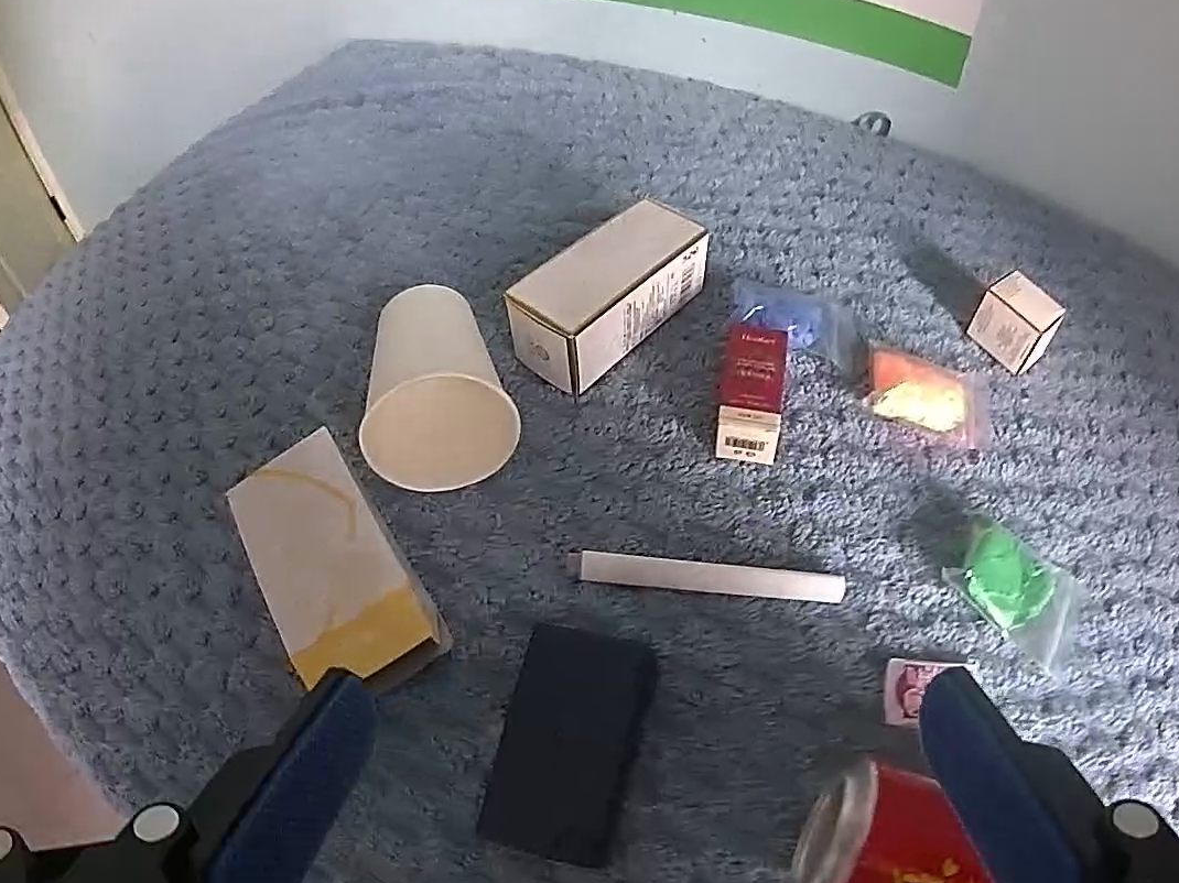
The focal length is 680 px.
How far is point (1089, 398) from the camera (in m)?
0.338
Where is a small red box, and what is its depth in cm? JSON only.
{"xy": [752, 384], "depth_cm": 29.9}
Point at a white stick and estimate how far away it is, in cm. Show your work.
Location: (711, 577)
Endpoints: (571, 565), (845, 592)
Size in the image = √((845 − 571)² + (592 − 565)²) = 275 px
Physical size ≈ 11.4 cm
Depth = focal length × physical size / size in the image = 680 × 11.4 / 275 = 28.2 cm
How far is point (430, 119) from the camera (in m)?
0.474
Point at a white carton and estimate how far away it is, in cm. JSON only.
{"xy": [606, 296], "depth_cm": 30.0}
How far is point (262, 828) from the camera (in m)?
0.070
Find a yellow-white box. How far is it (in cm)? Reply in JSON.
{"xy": [331, 571], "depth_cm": 24.2}
